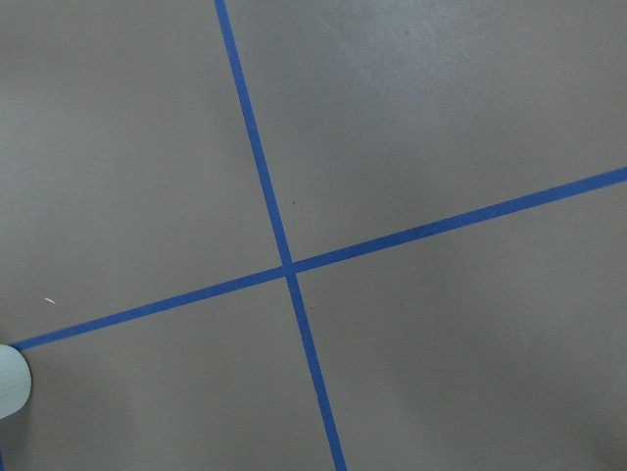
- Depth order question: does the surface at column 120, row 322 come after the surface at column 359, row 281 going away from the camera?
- yep
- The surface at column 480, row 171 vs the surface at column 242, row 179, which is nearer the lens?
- the surface at column 480, row 171
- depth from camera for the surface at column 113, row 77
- 46.3 centimetres
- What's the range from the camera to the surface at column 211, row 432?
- 43.6 centimetres
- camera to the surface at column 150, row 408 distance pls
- 45.4 centimetres
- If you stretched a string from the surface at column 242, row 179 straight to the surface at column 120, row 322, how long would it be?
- 19.6 centimetres
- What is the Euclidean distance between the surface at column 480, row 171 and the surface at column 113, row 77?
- 37.0 centimetres
